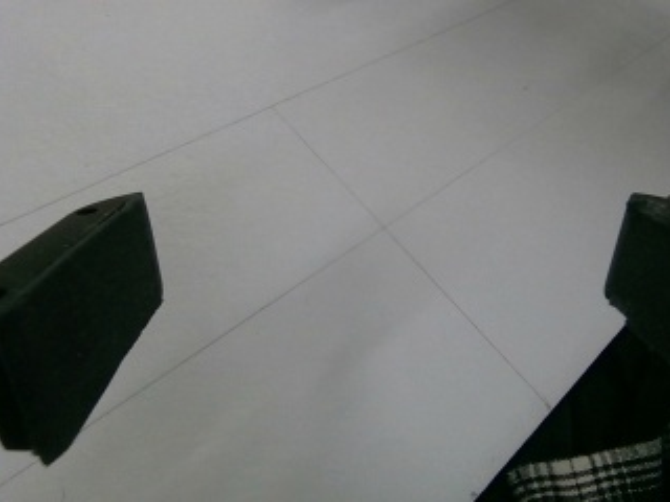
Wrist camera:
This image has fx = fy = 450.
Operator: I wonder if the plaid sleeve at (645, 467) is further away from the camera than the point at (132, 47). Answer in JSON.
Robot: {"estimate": false}
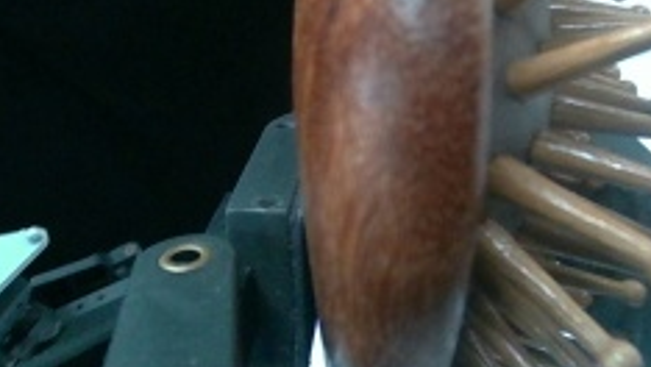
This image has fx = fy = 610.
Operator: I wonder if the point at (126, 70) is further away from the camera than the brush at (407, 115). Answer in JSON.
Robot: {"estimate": true}
